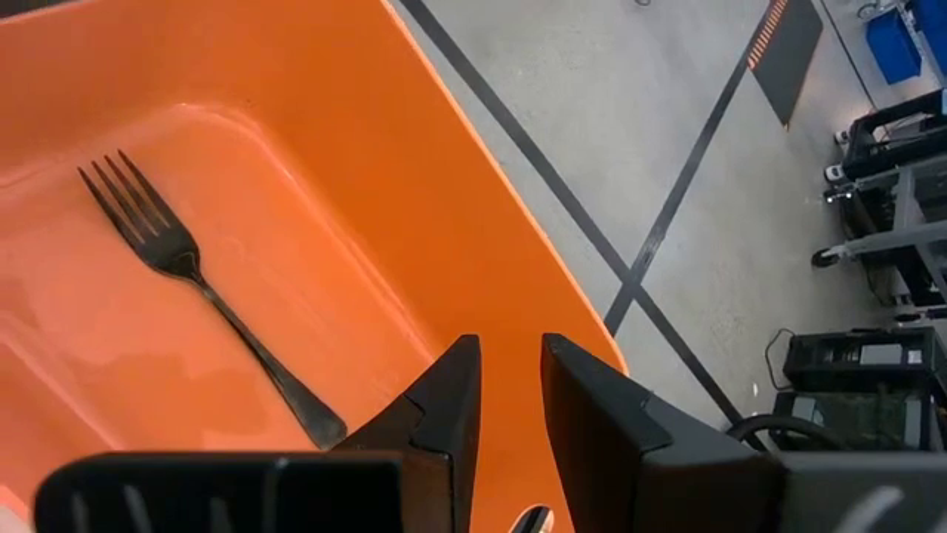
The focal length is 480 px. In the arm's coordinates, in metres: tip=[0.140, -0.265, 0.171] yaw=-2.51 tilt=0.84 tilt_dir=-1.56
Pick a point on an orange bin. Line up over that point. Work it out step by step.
Orange bin: at (443, 176)
Where the gripper would land: (305, 385)
Error right in the image ≈ 0.025 m
Error up in the image ≈ 0.087 m
Image right, in the arm's axes = (cos(yaw), sin(yaw)) = (cos(-2.51), sin(-2.51)) = (-0.807, -0.590)
Image up, in the arm's axes = (-sin(yaw), cos(yaw)) = (0.590, -0.807)
Move = error right · image right + error up · image up = 0.025 · (-0.807, -0.590) + 0.087 · (0.590, -0.807) = (0.031, -0.085) m
Goal = tip + move = (0.140, -0.265) + (0.031, -0.085) = (0.171, -0.350) m
Length of the move = √(0.031² + (-0.085)²) = 0.090 m
Lined up to begin with (within 0.02 m)? 0.090 ≥ 0.02, so no
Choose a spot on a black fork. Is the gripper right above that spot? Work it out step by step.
Black fork: at (207, 296)
Where the gripper would land: (305, 385)
Error right in the image ≈ -0.053 m
Error up in the image ≈ 0.041 m
Image right, in the arm's axes = (cos(yaw), sin(yaw)) = (cos(-2.51), sin(-2.51)) = (-0.807, -0.590)
Image up, in the arm's axes = (-sin(yaw), cos(yaw)) = (0.590, -0.807)
Move = error right · image right + error up · image up = -0.053 · (-0.807, -0.590) + 0.041 · (0.590, -0.807) = (0.067, -0.002) m
Goal = tip + move = (0.140, -0.265) + (0.067, -0.002) = (0.207, -0.267) m
Length of the move = √(0.067² + (-0.002)²) = 0.067 m
Lined up (within 0.02 m)? 0.067 ≥ 0.02, so no
